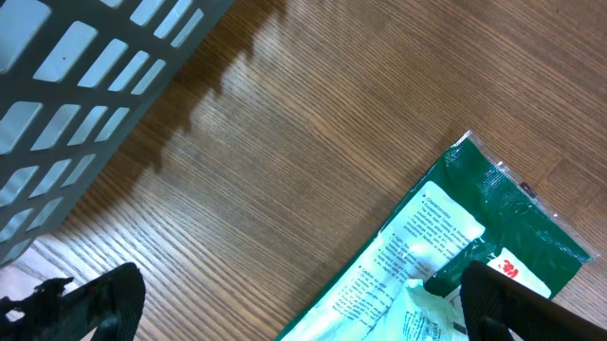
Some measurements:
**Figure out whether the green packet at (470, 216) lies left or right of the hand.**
Right

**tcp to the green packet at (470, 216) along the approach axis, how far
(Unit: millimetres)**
114 mm

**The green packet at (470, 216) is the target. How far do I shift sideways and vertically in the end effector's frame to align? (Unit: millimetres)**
Right 120 mm; down 54 mm

